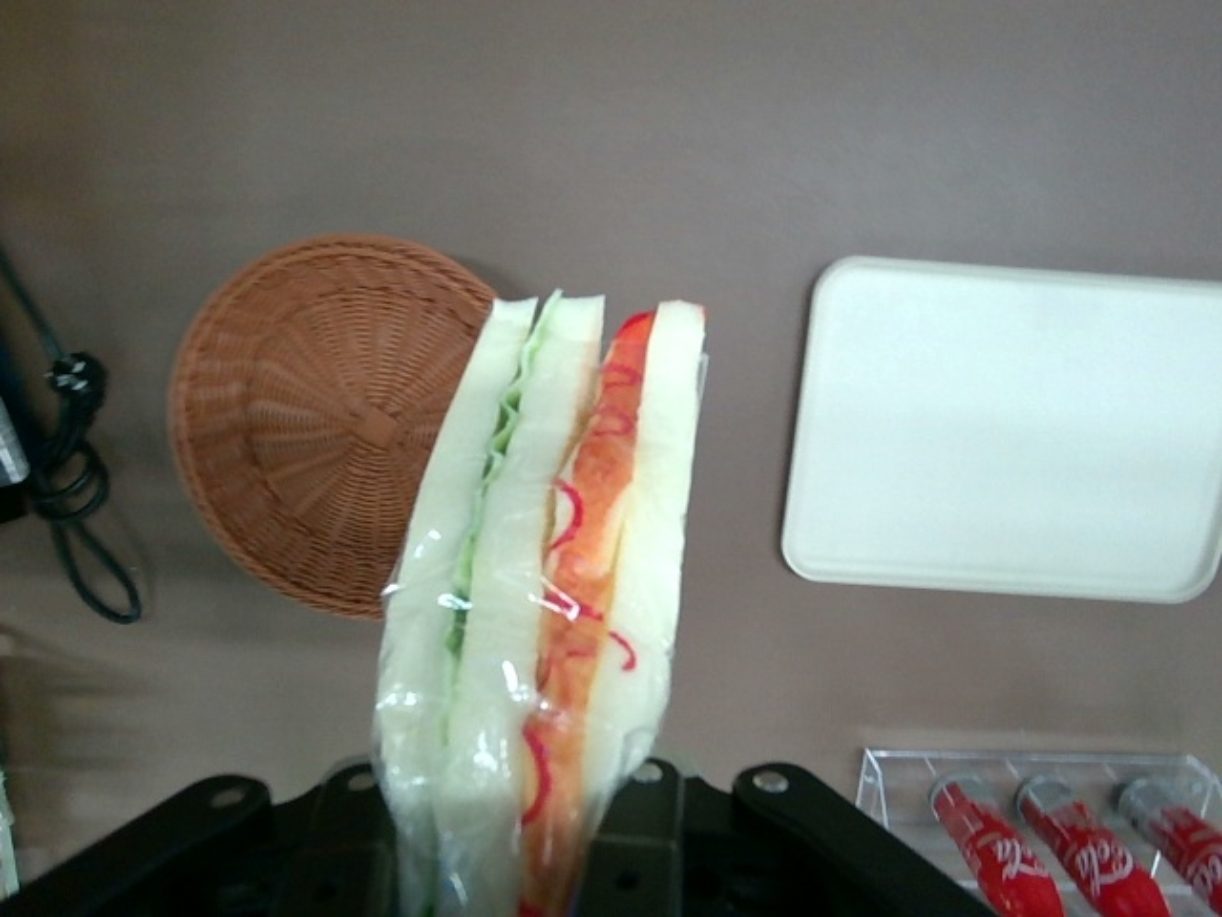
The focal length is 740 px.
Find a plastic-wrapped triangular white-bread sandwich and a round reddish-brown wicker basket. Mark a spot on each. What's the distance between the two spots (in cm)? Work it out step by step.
Plastic-wrapped triangular white-bread sandwich: pixel (548, 707), depth ~ 10.6 cm
Round reddish-brown wicker basket: pixel (319, 363), depth ~ 58.0 cm
Gap in the image plane ~ 25.2 cm
Depth gap = 58.0 - 10.6 = 47.4 cm
Total distance = sqrt(gap in the image plane**2 + depth gap**2) = sqrt(25.2**2 + 47.4**2) = 53.7 cm
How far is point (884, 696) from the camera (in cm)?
67.2
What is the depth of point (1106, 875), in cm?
59.0
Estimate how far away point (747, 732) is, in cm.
68.1
